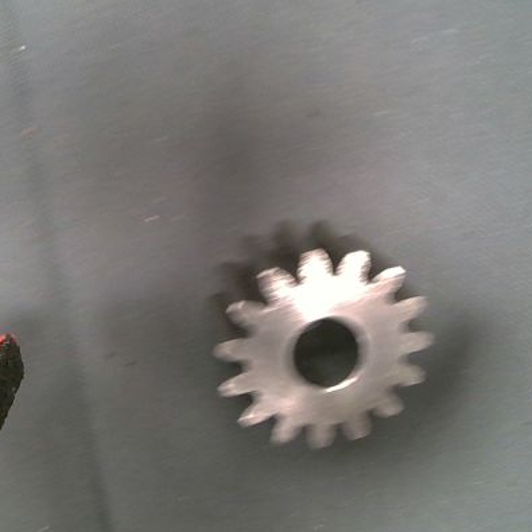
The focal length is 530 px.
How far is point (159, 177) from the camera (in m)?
0.11
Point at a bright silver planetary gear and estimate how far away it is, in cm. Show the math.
Position in the image: (341, 295)
Endpoints: (238, 363), (412, 331)
Apparent size = √((412 - 238)² + (363 - 331)²) = 177 px
Physical size ≈ 3.4 cm
Distance = focal length · physical size / apparent size = 530 · 3.4 / 177 = 10.2 cm
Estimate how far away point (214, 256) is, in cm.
11.6
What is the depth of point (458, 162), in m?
0.12
